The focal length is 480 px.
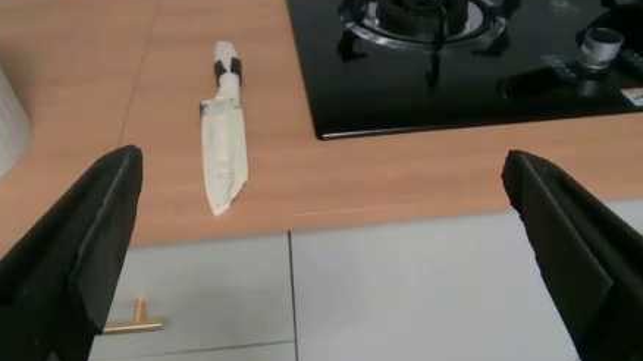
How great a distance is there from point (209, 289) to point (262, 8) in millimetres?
384

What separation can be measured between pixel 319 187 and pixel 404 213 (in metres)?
0.078

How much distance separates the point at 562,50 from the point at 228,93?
392 millimetres

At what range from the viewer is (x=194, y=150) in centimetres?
45.6

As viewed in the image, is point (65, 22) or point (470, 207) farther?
point (65, 22)

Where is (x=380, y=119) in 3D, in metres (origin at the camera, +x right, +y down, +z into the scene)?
(0.059, -0.061, 0.487)

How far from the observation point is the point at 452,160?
0.453m

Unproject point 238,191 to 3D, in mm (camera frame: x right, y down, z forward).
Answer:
(-73, 10, 416)

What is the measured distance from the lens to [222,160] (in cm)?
43.2

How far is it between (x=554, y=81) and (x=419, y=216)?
0.239 m

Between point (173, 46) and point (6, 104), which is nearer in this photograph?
point (6, 104)

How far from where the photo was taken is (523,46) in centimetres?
58.4

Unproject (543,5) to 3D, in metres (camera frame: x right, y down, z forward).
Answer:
(0.294, -0.233, 0.652)

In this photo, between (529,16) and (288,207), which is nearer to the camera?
(288,207)

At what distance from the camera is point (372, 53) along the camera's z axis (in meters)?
0.571

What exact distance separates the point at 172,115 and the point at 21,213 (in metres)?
0.170

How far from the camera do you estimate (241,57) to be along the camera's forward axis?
1.854ft

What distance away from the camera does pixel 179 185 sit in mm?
424

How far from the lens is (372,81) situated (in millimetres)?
534

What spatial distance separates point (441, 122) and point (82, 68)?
0.414 metres

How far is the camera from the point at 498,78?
0.540 meters
